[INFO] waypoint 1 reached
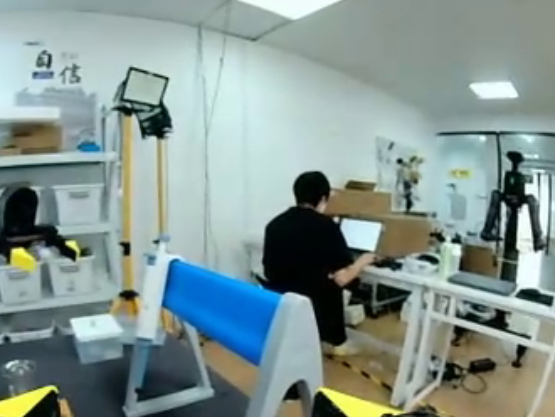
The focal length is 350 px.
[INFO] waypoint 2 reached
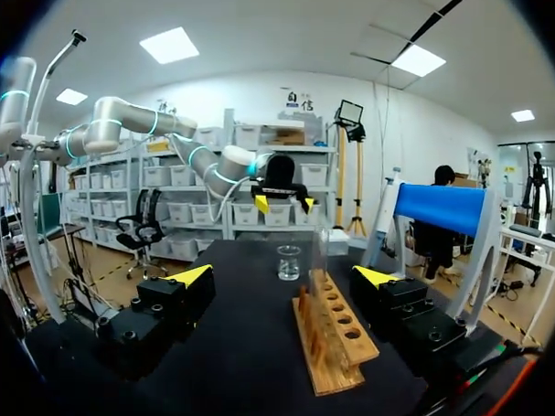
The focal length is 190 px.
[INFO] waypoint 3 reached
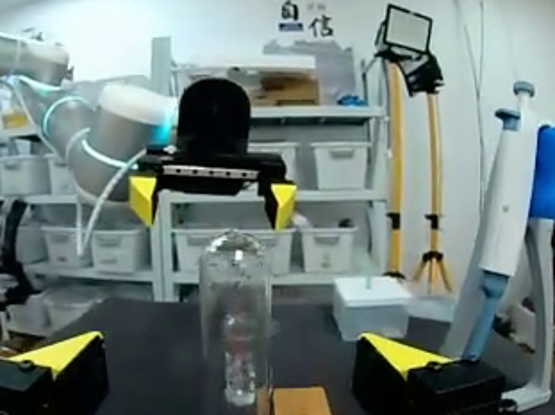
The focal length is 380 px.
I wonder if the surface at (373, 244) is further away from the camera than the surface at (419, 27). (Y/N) Y
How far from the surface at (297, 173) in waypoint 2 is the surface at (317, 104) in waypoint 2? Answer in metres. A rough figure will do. Around 1.1 m
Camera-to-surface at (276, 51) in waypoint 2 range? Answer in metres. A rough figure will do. Around 1.8 m
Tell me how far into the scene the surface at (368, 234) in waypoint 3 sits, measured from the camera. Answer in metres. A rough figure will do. Around 2.3 m
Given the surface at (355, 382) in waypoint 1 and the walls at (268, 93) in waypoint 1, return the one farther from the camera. The walls at (268, 93) in waypoint 1
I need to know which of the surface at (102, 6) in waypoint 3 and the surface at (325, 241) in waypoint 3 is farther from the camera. The surface at (102, 6) in waypoint 3
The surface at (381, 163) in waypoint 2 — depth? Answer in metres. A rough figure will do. Around 2.4 m
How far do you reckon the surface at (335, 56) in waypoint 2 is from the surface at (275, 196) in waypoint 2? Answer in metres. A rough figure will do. Around 2.4 m
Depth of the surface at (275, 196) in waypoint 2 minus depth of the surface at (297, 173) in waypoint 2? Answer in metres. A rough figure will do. Around -1.6 m
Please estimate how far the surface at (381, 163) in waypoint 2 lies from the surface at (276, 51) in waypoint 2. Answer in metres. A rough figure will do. Around 2.1 m
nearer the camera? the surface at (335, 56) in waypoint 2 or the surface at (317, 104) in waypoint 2 The surface at (335, 56) in waypoint 2
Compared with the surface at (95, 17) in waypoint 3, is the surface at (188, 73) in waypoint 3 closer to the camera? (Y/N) Y
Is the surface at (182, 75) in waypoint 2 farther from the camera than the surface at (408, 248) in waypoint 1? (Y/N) N
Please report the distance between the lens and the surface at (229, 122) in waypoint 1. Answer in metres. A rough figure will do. Around 3.0 m
